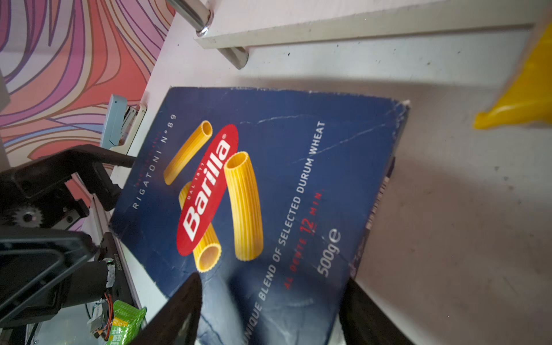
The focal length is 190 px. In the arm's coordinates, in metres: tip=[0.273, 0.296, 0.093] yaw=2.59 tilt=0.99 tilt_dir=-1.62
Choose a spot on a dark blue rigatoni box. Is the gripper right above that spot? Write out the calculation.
Dark blue rigatoni box: at (319, 141)
Where the gripper would land: (262, 282)
Error right in the picture ~ 0.034 m
Error up in the picture ~ 0.062 m
Picture right, in the arm's axes = (cos(yaw), sin(yaw)) = (cos(2.59), sin(2.59)) = (-0.852, 0.524)
Picture up, in the arm's axes = (-sin(yaw), cos(yaw)) = (-0.524, -0.852)
Move = error right * picture right + error up * picture up = 0.034 * (-0.852, 0.524) + 0.062 * (-0.524, -0.852) = (-0.061, -0.035) m
Goal = tip + move = (0.273, 0.296) + (-0.061, -0.035) = (0.212, 0.261) m
Distance to move = sqrt((-0.061)**2 + (-0.035)**2) = 0.070 m
Lined up (within 0.02 m)? 0.070 >= 0.02, so no
